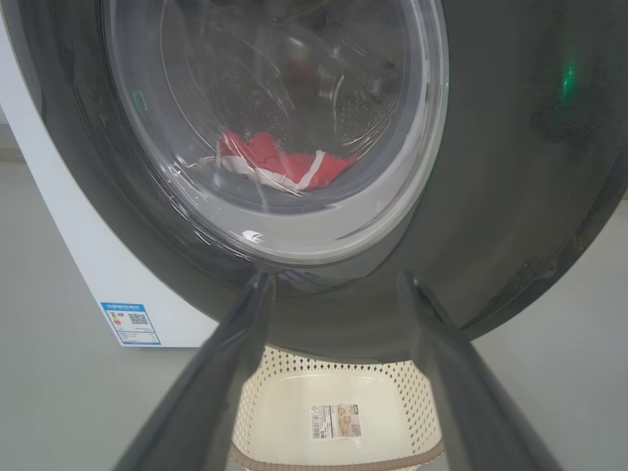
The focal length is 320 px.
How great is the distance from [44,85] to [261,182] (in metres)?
0.238

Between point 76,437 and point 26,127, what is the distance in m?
0.443

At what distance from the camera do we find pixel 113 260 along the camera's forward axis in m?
0.462

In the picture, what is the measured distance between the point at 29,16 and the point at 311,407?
56.9 cm

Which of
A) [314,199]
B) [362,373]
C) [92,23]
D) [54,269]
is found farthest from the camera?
[54,269]

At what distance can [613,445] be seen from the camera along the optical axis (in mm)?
463

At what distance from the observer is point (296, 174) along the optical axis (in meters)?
0.443

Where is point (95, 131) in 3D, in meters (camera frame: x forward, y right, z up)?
(0.335, -0.226, 0.108)

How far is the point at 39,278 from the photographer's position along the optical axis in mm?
732

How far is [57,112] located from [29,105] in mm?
61

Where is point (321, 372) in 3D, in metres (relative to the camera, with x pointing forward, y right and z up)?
(0.556, 0.014, -0.238)

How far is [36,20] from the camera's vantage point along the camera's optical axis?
10.31 inches

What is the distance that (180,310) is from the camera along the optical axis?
52.2 centimetres

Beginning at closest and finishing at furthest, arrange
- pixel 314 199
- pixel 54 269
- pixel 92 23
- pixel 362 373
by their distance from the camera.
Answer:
1. pixel 92 23
2. pixel 314 199
3. pixel 362 373
4. pixel 54 269

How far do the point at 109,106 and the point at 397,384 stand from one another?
1.825 feet

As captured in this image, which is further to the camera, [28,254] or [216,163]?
[28,254]

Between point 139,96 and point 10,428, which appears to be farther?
point 10,428

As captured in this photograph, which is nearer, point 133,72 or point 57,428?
point 133,72

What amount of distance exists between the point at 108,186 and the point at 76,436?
1.309 ft

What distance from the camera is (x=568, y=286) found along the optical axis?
0.757m

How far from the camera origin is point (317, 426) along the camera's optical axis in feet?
1.592

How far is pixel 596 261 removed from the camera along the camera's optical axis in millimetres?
840

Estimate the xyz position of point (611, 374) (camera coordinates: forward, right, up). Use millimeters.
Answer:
(565, 576, -272)
